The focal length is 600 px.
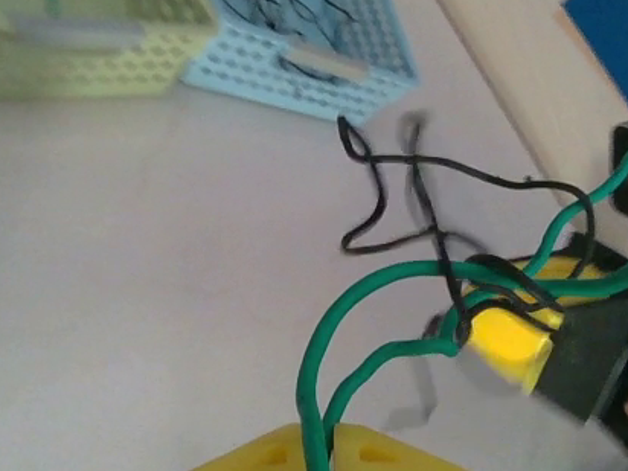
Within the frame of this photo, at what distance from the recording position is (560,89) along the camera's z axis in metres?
0.786

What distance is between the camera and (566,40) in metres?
0.772

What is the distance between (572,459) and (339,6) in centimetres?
49.6

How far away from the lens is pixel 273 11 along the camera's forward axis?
23.84 inches

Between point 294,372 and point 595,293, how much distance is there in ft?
0.767

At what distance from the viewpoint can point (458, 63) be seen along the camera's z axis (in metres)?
0.807

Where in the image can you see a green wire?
[308, 381]

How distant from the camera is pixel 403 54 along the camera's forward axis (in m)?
0.555

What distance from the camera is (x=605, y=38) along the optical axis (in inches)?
29.04

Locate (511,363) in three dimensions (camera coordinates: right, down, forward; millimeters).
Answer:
(76, 49, 229)

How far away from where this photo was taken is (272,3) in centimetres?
60.9

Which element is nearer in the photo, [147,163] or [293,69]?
[147,163]

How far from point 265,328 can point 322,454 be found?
0.343 meters

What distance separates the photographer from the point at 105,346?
0.348 meters

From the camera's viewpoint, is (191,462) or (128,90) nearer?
(191,462)

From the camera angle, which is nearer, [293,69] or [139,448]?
[139,448]

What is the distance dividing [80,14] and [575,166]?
0.621 m

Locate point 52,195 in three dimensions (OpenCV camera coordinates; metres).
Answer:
(-0.164, -0.025, 0.375)
